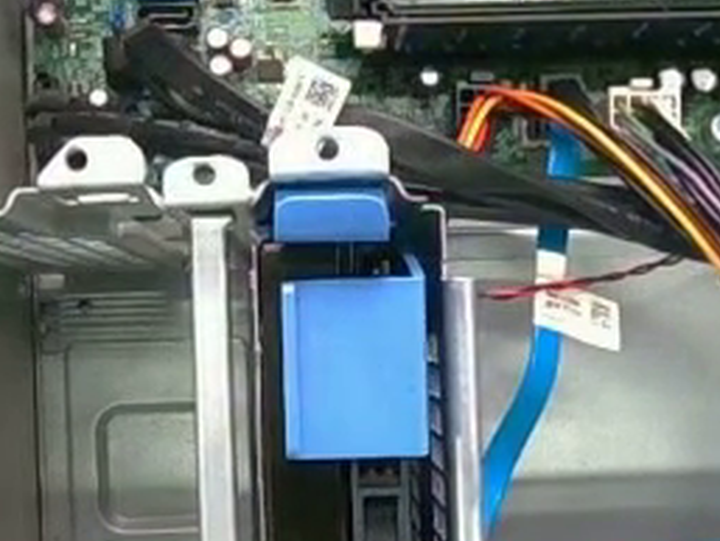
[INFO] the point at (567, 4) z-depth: 30.0 centimeters
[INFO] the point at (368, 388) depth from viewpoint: 16.2 centimeters
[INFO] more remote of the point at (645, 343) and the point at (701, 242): the point at (645, 343)
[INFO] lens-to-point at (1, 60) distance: 27.1 centimeters
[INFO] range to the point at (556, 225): 26.0 centimeters
